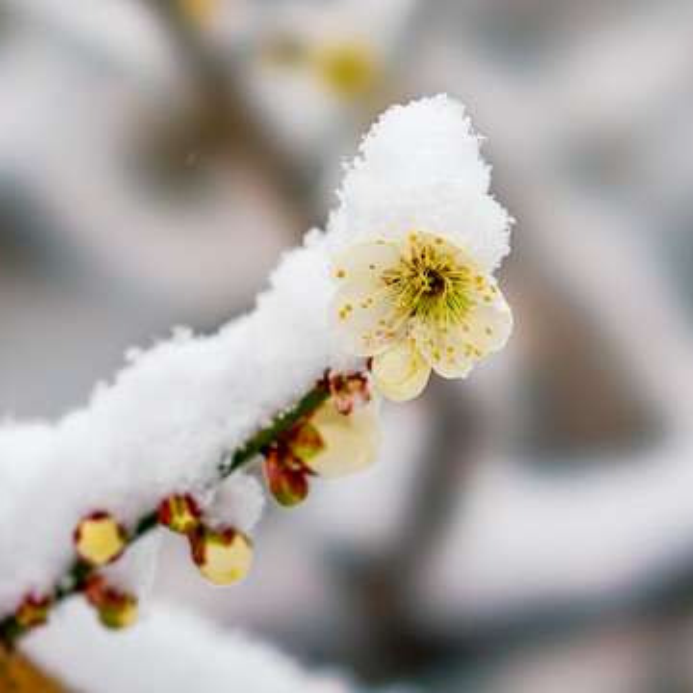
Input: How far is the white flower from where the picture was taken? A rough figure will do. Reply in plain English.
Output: Judging by eye, the white flower is 0.18 m from the camera.
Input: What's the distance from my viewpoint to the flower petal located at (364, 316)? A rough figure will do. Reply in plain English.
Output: The flower petal located at (364, 316) is at a depth of 0.18 m.
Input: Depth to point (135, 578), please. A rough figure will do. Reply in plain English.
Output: From the viewpoint of this photo, point (135, 578) is 0.19 m away.
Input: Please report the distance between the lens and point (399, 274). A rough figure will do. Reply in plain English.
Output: Point (399, 274) has a depth from the camera of 0.18 m.
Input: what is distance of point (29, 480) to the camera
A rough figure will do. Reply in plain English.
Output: In this image, the depth of point (29, 480) is roughly 0.20 m.
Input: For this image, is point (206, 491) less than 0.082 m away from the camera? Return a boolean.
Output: False
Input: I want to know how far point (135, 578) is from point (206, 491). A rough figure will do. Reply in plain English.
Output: Between point (135, 578) and point (206, 491), the distance is 0.02 m.
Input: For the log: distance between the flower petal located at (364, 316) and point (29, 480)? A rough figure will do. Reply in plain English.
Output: A string stretched from the flower petal located at (364, 316) to point (29, 480) would measure 0.06 m.
